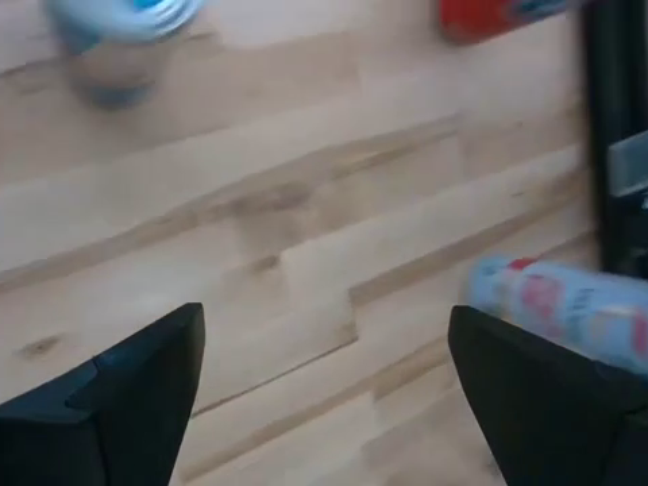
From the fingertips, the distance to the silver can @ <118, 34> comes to 10 cm.
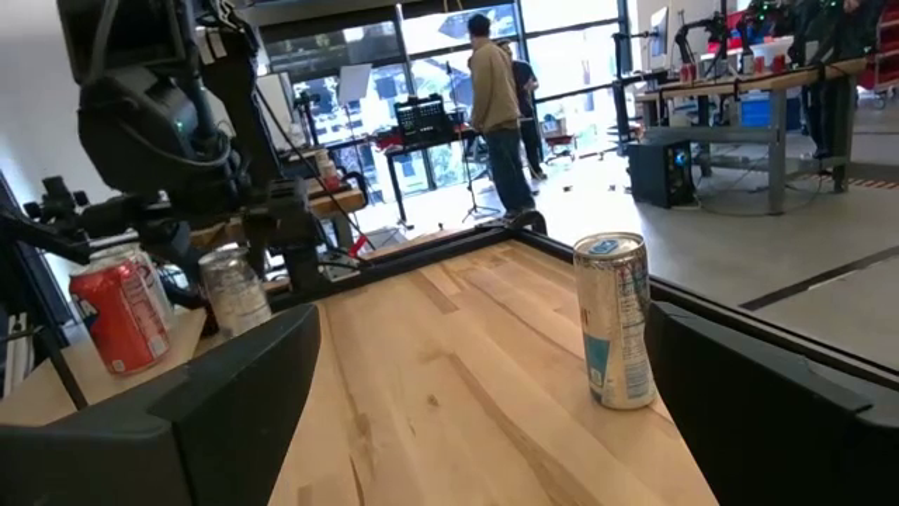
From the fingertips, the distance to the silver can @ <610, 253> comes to 24 cm.
